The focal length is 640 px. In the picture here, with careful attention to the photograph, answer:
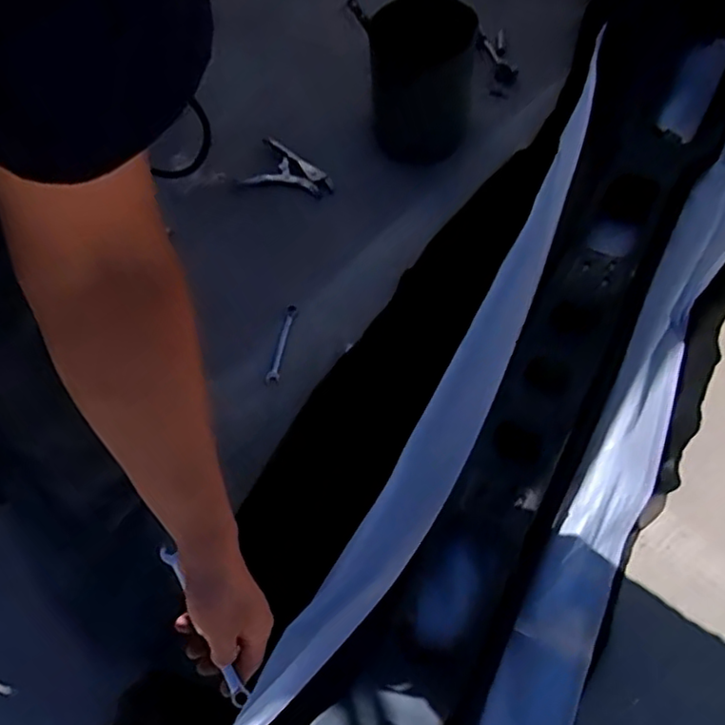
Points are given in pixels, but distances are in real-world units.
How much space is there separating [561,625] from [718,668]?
0.253 meters

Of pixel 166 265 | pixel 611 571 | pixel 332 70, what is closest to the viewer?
pixel 166 265

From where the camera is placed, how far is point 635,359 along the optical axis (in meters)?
1.153

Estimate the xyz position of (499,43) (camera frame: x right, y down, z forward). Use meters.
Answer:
(0.345, -0.754, 1.807)

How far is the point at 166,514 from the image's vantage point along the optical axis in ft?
1.495

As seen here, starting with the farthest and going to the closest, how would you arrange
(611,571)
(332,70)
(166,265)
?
(332,70), (611,571), (166,265)

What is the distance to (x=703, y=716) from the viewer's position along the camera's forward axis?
83.7cm

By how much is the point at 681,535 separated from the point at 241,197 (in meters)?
1.115

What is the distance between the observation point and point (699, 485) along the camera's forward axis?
1231 millimetres

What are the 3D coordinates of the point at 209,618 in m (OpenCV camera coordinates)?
(-0.120, 0.202, 0.467)

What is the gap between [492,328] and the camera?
122.8 cm

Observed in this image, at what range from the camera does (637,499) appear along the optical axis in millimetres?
1021

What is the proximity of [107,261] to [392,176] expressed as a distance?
1.330 meters

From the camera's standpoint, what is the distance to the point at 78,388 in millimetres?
420

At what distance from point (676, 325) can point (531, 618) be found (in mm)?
676

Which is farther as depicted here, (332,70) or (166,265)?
(332,70)

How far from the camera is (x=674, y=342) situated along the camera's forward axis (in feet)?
4.024

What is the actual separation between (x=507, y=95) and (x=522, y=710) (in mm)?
1412

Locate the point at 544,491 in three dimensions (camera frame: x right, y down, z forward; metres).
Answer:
(0.291, 0.212, 0.988)

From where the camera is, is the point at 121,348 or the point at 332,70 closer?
the point at 121,348

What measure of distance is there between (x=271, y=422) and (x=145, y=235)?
87.7 centimetres

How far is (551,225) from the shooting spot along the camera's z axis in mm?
1307
